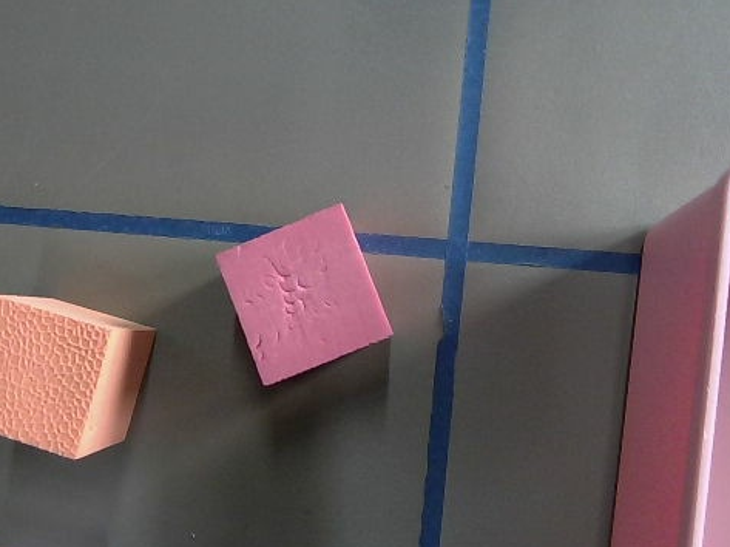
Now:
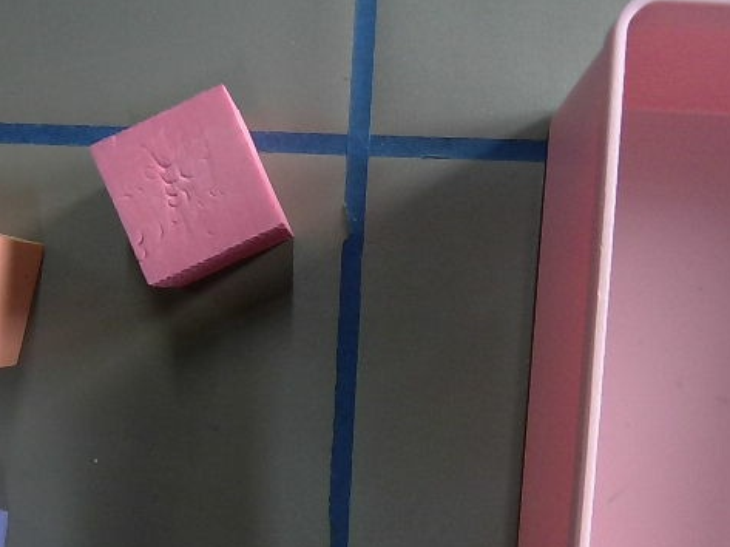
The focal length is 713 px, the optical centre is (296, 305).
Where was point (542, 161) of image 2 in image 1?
[635, 274]
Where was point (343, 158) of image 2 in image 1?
[441, 262]
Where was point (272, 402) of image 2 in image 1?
[364, 490]
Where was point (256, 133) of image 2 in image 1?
[361, 236]
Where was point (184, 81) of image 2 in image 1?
[294, 183]
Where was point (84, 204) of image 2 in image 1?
[195, 293]
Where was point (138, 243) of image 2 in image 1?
[255, 345]
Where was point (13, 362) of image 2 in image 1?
[123, 438]
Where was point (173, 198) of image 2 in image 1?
[290, 306]
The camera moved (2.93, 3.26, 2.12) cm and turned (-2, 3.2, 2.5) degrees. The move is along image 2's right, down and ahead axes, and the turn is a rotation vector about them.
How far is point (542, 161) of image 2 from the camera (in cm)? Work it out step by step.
Same point in image 1: (635, 274)
Lens distortion: small
With the camera's turn undone = (635, 274) rotated by (2, -3.2, -2.5) degrees = (586, 236)
Shift in y = 236 - 161 = 75 px
Pixels from centre = 236 - 305 = -69 px
Depth = (focal length * move down - pixels from centre * move ahead) / shift = (713 * 3.26 - (-69) * 2.12) / 75 = (2324.38 - (-146.28)) / 75 = 2470.66 / 75 = 32.9 cm
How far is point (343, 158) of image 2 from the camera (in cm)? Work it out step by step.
Same point in image 1: (441, 262)
Lens distortion: small
With the camera's turn undone = (441, 262) rotated by (2, -3.2, -2.5) degrees = (398, 232)
Shift in y = 232 - 158 = 74 px
Pixels from centre = 232 - 305 = -73 px
Depth = (focal length * move down - pixels from centre * move ahead) / shift = (713 * 3.26 - (-73) * 2.12) / 74 = (2324.38 - (-154.76)) / 74 = 2479.14 / 74 = 33.5 cm
